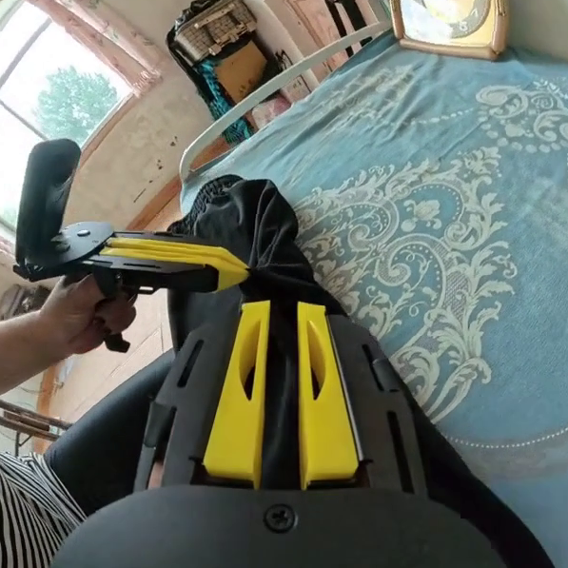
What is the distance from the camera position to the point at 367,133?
51.2 cm

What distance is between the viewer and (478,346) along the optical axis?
0.227 meters

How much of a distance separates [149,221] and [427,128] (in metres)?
3.456

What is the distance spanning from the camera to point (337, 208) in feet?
1.447

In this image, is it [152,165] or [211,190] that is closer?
[211,190]

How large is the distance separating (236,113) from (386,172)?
2.004 ft

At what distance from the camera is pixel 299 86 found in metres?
1.959

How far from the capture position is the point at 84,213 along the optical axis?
279.0 cm

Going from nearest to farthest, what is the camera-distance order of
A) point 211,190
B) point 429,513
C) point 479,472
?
point 429,513 < point 479,472 < point 211,190

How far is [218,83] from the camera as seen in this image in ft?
6.474

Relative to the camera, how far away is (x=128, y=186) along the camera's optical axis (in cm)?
285.7

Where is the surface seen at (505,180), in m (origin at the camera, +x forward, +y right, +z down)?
(0.295, 0.319, -0.160)

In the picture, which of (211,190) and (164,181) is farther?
(164,181)

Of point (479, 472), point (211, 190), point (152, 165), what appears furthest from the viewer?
point (152, 165)

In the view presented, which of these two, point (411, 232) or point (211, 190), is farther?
point (211, 190)

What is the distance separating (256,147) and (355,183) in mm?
440

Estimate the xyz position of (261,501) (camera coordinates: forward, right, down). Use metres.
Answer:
(0.043, -0.005, 0.045)

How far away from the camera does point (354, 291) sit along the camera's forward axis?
341 mm

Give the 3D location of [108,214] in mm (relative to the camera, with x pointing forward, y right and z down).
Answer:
(2948, -2222, -936)

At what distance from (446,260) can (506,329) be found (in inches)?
4.37

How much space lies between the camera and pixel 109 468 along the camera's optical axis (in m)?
0.297

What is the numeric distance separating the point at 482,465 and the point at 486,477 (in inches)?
0.48

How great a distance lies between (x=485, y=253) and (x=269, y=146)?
0.634 m
